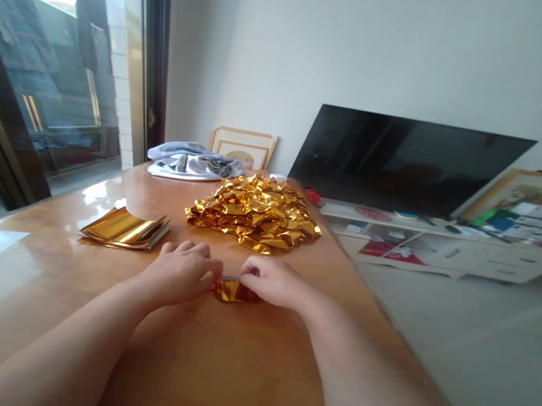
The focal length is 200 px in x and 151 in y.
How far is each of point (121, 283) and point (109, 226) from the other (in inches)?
9.11

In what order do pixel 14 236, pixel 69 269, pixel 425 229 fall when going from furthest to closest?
pixel 425 229, pixel 14 236, pixel 69 269

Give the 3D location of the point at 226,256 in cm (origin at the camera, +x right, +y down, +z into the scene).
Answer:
(-10.2, 16.3, 44.9)

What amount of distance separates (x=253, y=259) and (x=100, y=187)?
164.47 inches

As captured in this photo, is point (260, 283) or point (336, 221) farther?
point (336, 221)

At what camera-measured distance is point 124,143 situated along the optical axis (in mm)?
1278

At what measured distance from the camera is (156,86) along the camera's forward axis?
1085 mm

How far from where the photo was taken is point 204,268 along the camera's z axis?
275mm

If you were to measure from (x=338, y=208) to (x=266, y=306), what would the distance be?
4.475ft

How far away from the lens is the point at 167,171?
32.61 inches

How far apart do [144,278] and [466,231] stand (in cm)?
228.0

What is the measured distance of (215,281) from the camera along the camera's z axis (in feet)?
1.08

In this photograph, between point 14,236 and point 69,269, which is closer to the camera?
point 69,269

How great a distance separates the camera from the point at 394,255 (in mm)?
1947

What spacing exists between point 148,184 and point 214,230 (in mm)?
1240

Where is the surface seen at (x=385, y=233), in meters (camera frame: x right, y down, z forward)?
(0.914, 0.348, 1.930)

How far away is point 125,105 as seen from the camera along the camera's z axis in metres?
1.13

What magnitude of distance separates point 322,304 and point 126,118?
161.2 cm

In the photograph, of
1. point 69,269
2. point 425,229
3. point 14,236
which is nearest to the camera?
point 69,269

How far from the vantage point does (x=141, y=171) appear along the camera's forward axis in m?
1.37

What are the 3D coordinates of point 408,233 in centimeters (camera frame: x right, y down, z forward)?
(115.2, 36.0, 207.2)

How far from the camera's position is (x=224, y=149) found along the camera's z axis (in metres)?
1.54

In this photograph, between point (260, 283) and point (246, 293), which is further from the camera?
point (246, 293)
